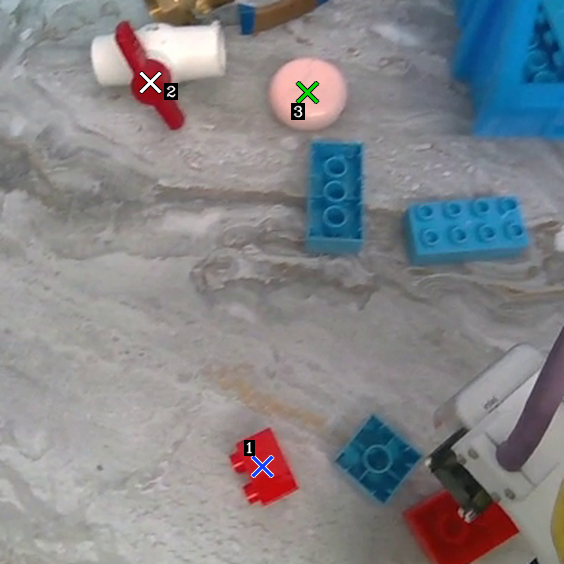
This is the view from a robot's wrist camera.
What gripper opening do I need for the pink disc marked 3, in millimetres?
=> 49mm
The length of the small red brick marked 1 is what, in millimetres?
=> 32mm
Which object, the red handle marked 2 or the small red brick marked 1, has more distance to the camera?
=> The red handle
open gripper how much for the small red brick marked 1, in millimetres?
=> 20mm
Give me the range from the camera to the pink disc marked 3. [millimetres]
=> 367mm
